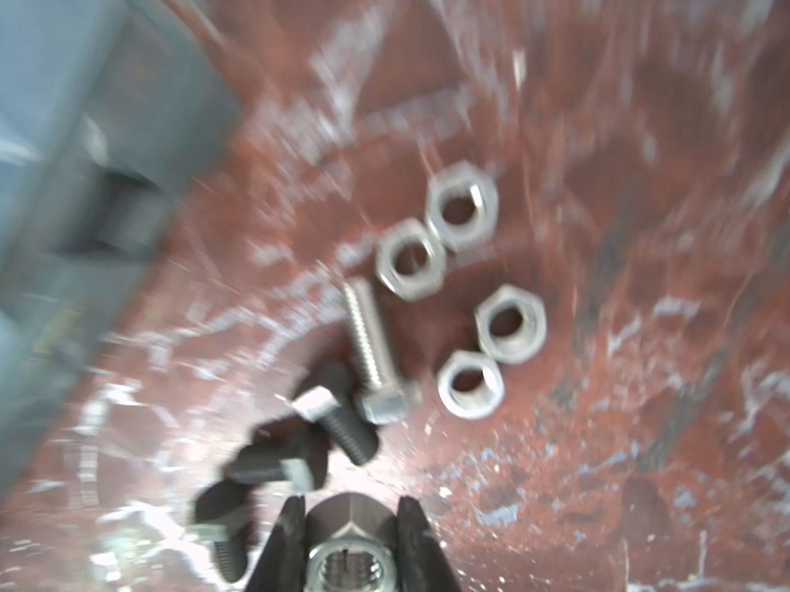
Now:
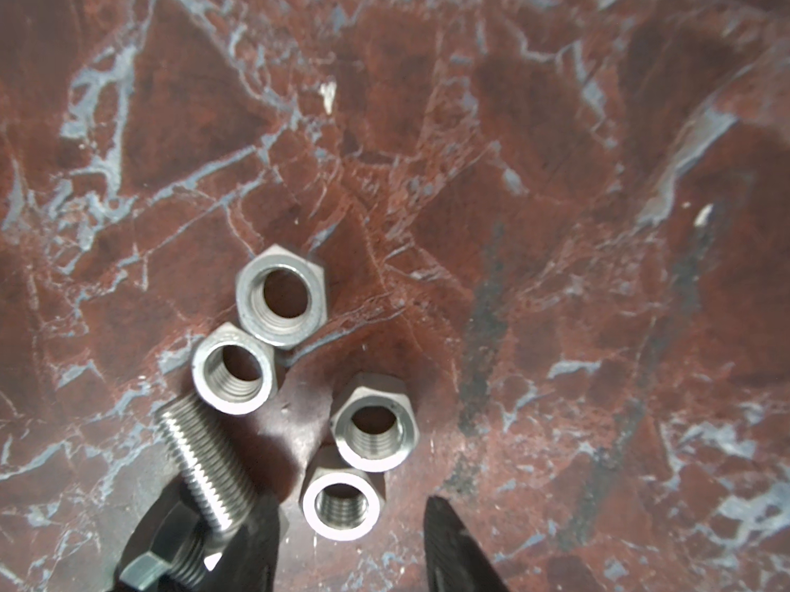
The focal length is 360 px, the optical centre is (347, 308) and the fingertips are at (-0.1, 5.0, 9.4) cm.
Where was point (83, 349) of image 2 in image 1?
[282, 235]
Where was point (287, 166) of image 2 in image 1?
[477, 116]
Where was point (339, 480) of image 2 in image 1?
[473, 366]
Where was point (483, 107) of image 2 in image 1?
[636, 92]
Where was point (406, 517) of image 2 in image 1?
[510, 419]
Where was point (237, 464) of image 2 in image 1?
[390, 342]
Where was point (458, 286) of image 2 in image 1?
[592, 228]
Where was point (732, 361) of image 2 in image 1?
out of view
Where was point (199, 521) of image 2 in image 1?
[352, 382]
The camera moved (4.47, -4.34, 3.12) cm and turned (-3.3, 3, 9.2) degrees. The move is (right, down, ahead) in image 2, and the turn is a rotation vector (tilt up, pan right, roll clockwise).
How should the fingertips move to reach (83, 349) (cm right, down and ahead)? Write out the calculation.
In image 1: (282, 235)
Lens distortion: small
With the camera's turn undone = (282, 235) rotated by (3.3, -3, -9.2) degrees = (249, 225)
Parallax in x = 249 - 83 = 166 px
Pixels from centre = 249 - 347 = -98 px
Depth = (focal length * move right - pixels from centre * move ahead) / parallax = (360 * 4.47 - (-98) * 3.12) / 166 = (1609.2 - (-305.76)) / 166 = 1914.96 / 166 = 11.5 cm
Right of the camera = (x - centre x) * depth / focal length = (83 - 347) * 11.5 / 360 = -8.4 cm
Down from the camera = (y - centre y) * depth / focal length = (349 - 308) * 11.5 / 360 = 1.3 cm
Offset = (right, down, depth) - fingertips = (-8.4, 1.3, 11.5) - (-0.1, 5.0, 9.4) = (-8.3, -3.7, 2.1) cm
Is that point where the fingertips would close? no
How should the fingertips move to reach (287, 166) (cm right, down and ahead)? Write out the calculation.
In image 1: (477, 116)
Lens distortion: small
With the camera's turn undone = (477, 116) rotated by (3.3, -3, -9.2) degrees = (426, 74)
Parallax in x = 426 - 287 = 139 px
Pixels from centre = 426 - 347 = 79 px
Depth = (focal length * move right - pixels from centre * move ahead) / parallax = (360 * 4.47 - 79 * 3.12) / 139 = (1609.2 - 246.48) / 139 = 1362.72 / 139 = 9.8 cm
Right of the camera ~ -1.6 cm
Down from the camera ~ -3.6 cm
Offset = (right, down, depth) - fingertips = (-1.6, -3.6, 9.8) - (-0.1, 5.0, 9.4) = (-1.5, -8.6, 0.4) cm
Is that point where the fingertips would close? no
